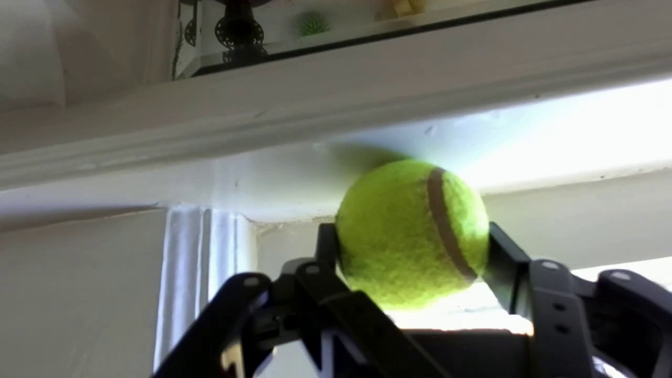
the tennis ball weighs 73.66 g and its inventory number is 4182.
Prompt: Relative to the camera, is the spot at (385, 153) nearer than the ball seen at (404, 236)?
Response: No

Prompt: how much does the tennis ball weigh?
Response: the tennis ball weighs 73.66 g.

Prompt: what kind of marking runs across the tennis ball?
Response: a curved brownish stripe

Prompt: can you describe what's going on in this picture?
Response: a black gripper is holding a yellow-green tennis ball next to some white painted trim or a ledge. there's bright light on part of the white surface, and a glassy panel near the edge of the view shows a dark ornate item and a small spiky green thing.

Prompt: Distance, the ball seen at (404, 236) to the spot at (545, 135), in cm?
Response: 8.2 cm

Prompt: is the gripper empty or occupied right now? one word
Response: occupied

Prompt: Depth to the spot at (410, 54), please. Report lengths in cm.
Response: 18.8 cm

